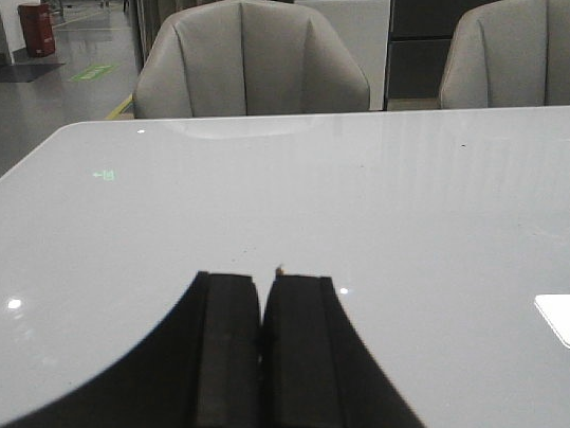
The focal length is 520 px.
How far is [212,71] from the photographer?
1.10m

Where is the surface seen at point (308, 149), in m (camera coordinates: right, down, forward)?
(0.033, -0.091, 0.736)

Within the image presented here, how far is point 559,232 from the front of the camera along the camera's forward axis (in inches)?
20.21

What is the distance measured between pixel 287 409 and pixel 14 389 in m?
0.33

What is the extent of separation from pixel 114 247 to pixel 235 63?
0.73m

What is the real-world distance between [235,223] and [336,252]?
0.385ft

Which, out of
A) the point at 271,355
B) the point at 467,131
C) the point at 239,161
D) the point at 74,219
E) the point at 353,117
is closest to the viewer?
the point at 271,355

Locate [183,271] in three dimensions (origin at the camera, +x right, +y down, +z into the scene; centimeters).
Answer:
(-9.0, 5.1, 45.9)

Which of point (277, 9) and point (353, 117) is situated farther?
point (277, 9)

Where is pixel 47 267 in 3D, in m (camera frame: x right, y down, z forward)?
(-0.216, 0.048, 0.468)

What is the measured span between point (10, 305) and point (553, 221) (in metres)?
0.51

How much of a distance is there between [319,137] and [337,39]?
0.41 metres

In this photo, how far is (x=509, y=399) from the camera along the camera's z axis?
33.0 centimetres

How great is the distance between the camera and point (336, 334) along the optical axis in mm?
95

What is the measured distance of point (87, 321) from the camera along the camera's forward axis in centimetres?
40.0

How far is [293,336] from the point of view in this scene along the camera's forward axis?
93 mm

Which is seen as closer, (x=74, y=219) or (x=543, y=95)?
(x=74, y=219)

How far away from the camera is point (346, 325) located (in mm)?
98

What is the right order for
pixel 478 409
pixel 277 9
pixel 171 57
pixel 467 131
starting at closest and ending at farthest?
pixel 478 409, pixel 467 131, pixel 171 57, pixel 277 9

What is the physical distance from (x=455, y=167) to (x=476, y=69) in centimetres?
43.8

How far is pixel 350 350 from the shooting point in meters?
0.09

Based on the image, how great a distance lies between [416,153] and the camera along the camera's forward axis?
714 mm

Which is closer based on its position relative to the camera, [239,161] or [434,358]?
[434,358]
